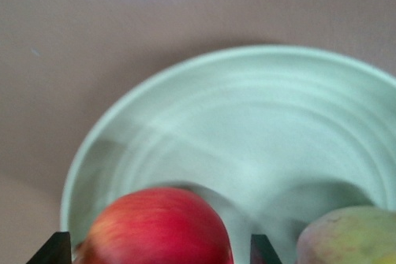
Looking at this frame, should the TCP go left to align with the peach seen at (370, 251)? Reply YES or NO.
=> NO
